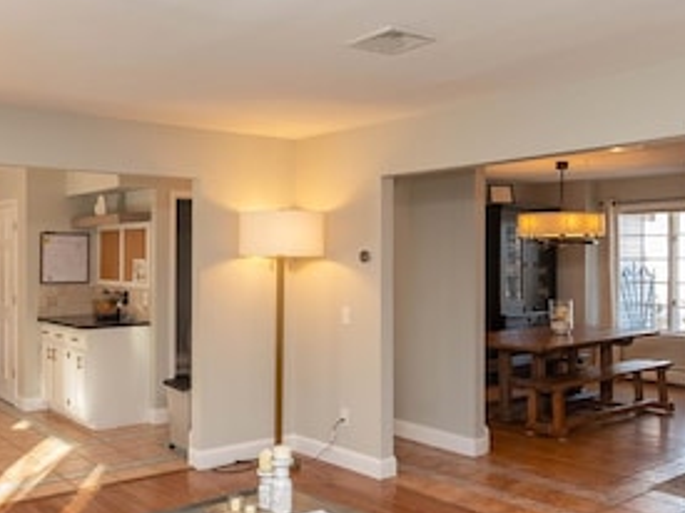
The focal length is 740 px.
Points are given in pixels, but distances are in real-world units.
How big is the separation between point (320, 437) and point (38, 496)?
2.04 m

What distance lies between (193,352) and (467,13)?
327 cm

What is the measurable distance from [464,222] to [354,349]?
1337 millimetres

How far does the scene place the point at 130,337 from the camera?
653 cm

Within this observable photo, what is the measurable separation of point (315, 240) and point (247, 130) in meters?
0.91

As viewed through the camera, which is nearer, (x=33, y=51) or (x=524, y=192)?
(x=33, y=51)

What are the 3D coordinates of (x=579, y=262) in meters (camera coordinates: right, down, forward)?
(2.93, 0.10, 9.44)

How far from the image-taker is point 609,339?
682cm

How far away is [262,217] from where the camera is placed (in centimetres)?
508

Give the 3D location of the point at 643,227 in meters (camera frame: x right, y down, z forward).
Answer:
(3.63, -0.33, 9.26)

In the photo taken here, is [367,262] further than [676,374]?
No

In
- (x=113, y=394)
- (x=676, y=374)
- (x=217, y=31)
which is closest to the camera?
(x=217, y=31)

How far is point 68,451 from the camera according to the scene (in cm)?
547

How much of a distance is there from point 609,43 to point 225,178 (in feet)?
9.31

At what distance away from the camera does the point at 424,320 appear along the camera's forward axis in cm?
604

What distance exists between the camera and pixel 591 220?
7.19m

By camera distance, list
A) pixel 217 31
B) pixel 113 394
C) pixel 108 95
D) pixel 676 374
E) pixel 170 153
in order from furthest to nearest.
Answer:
1. pixel 676 374
2. pixel 113 394
3. pixel 170 153
4. pixel 108 95
5. pixel 217 31

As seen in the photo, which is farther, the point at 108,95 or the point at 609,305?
the point at 609,305

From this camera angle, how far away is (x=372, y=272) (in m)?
5.15

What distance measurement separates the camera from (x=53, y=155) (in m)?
4.48

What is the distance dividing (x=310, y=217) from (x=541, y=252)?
15.8 ft

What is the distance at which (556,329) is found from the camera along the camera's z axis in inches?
278

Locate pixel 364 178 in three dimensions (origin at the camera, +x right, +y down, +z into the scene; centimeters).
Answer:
(14, -53, 517)
